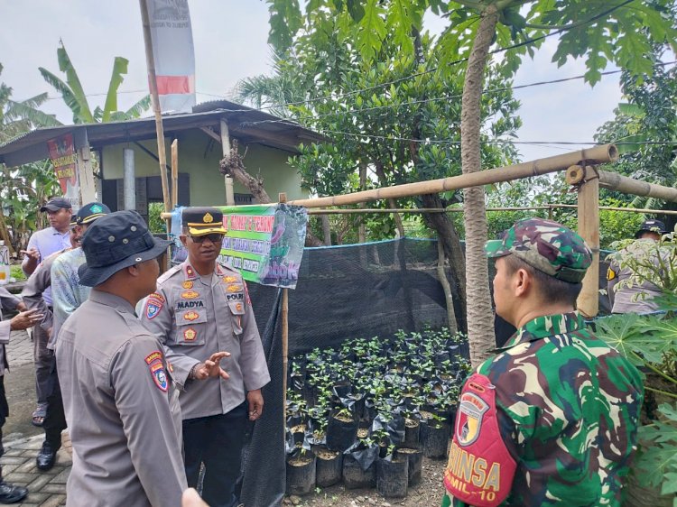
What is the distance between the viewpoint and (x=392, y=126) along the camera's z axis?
6074 mm

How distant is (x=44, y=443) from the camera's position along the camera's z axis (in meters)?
3.43

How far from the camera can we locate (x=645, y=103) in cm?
1133

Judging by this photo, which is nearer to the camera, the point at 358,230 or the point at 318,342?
the point at 318,342

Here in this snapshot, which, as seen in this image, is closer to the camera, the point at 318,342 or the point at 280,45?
the point at 280,45

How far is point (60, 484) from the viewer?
10.4 feet

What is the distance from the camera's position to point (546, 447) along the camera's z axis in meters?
1.05

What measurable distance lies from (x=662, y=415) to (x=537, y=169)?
1.14m

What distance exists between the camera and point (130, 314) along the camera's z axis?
1.55 m

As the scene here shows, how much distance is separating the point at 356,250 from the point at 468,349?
2.00 m

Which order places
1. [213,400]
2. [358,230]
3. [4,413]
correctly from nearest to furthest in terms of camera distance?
[213,400] < [4,413] < [358,230]

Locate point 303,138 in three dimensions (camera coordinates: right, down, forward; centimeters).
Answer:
(-75, -248, 909)

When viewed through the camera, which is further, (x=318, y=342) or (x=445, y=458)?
(x=318, y=342)

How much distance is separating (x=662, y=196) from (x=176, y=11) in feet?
14.9

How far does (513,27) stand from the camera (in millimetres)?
2242

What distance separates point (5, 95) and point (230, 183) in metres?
16.1

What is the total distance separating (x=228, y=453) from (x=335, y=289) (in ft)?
9.50

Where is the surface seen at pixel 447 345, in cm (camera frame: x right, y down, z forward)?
(147, 124, 570)

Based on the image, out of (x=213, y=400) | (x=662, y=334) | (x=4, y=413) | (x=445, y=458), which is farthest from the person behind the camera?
(x=445, y=458)

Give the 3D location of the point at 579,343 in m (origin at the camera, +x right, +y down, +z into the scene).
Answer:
(0.65, 0.24, 1.13)

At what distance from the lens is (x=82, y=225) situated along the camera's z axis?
9.95ft

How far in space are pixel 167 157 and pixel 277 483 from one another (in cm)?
778

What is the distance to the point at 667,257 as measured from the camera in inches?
86.2
